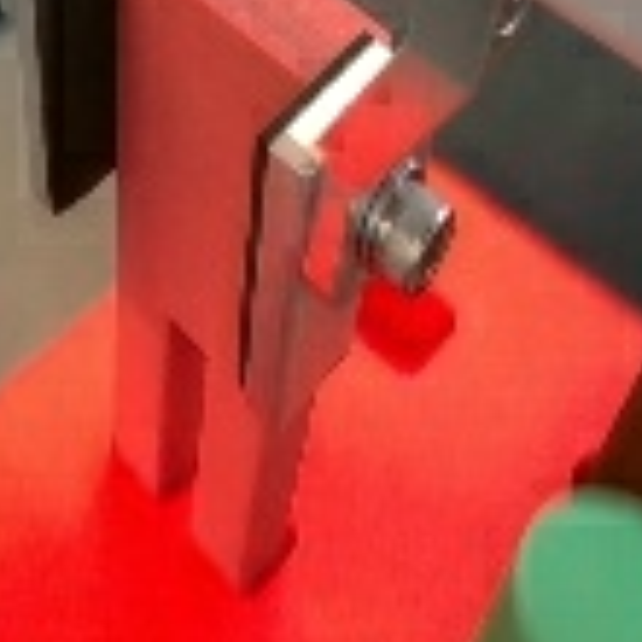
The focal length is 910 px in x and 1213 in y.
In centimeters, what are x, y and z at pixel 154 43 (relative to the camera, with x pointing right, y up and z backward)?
(-2.5, 3.1, -13.7)

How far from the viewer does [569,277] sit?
26.7 cm

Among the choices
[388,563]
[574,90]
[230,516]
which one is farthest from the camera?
[574,90]

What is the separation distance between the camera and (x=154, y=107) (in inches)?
5.64

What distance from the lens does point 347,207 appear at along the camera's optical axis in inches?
4.41

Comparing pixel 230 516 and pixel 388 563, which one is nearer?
pixel 230 516

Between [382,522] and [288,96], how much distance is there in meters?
0.102

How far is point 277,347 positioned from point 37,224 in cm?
20.4

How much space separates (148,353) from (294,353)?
1.99 inches

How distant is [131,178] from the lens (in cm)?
15.5

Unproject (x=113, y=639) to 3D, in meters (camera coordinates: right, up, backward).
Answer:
(-0.041, -0.048, -0.176)

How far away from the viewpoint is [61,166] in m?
0.148

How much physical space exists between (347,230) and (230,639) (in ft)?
0.299

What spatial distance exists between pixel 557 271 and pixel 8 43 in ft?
0.749

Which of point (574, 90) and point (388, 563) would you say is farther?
point (574, 90)

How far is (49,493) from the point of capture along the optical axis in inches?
7.55

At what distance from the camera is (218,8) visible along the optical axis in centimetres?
12.7

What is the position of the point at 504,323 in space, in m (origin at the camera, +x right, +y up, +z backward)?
(0.046, -0.001, -0.251)

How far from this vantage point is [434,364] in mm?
238

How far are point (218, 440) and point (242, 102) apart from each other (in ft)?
0.187

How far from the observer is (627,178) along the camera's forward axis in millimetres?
329

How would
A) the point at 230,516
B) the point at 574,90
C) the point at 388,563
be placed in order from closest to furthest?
the point at 230,516, the point at 388,563, the point at 574,90
